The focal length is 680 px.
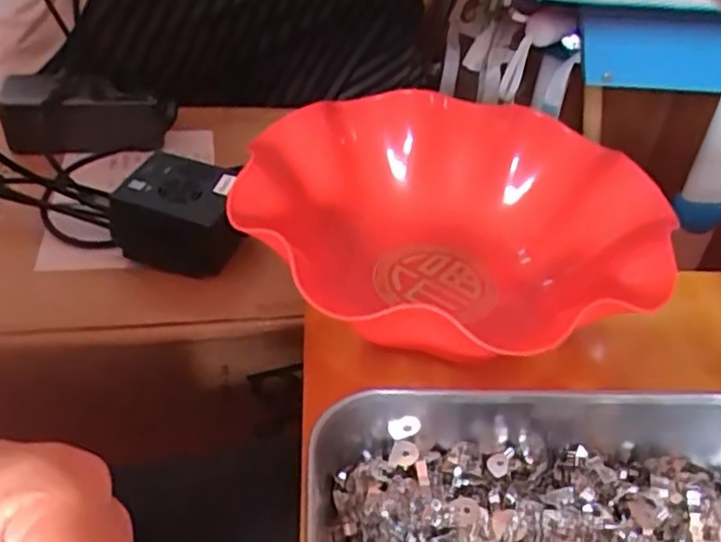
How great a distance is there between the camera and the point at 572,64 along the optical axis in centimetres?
68.6

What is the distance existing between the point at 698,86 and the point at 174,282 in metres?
0.516

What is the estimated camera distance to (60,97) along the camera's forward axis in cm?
56.2

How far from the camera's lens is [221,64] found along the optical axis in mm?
727

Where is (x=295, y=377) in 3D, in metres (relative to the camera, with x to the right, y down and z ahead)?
(-0.045, 0.075, 0.476)

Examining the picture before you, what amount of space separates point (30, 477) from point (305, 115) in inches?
12.07

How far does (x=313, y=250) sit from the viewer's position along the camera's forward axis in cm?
43.5

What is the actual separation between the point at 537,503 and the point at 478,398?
46 millimetres

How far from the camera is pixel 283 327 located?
45.0cm

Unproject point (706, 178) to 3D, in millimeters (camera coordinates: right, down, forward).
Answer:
(363, -97, 713)

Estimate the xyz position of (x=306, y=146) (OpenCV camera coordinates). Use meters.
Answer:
(-0.035, -0.081, 0.444)

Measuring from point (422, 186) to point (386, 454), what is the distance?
0.219 meters

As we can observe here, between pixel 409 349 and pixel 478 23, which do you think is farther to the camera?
pixel 478 23

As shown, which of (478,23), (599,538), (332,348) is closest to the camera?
(599,538)

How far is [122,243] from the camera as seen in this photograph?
1.610 feet

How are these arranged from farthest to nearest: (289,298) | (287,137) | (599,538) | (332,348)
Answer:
1. (289,298)
2. (287,137)
3. (332,348)
4. (599,538)

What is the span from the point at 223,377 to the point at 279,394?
0.041 meters

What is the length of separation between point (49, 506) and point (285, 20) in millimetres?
696

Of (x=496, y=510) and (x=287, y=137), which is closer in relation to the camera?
(x=496, y=510)

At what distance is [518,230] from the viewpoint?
42.0cm

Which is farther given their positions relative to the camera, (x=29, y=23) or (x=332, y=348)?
(x=29, y=23)

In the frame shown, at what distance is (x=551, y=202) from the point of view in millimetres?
409

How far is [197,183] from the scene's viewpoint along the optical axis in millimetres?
498
